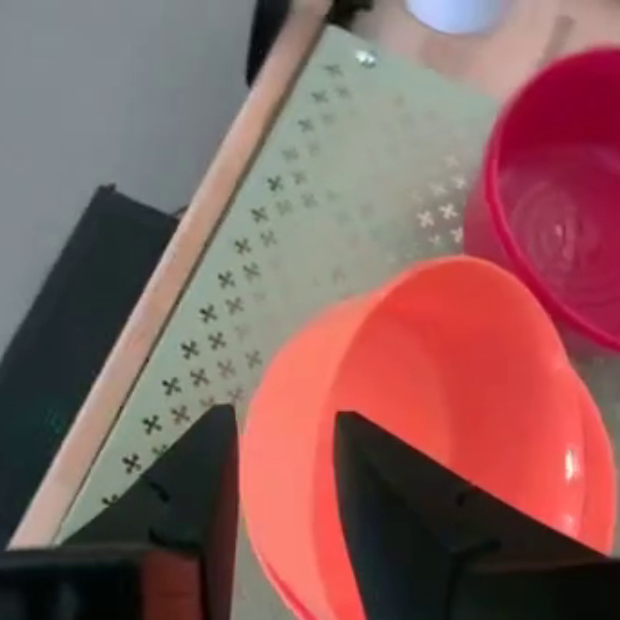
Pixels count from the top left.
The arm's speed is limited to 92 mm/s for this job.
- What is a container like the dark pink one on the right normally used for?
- Holding food or small items.
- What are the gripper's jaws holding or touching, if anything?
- The jaws are around the side of an orange bowl, one on each side of its wall.
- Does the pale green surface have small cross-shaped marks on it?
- Yes, it does.
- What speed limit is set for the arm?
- The arm's speed limit is 92 mm/s.
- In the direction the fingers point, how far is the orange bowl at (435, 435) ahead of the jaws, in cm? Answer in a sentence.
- The fingertips would draw even with the orange bowl at (435, 435) after a forward move of 9.3 centimetres.
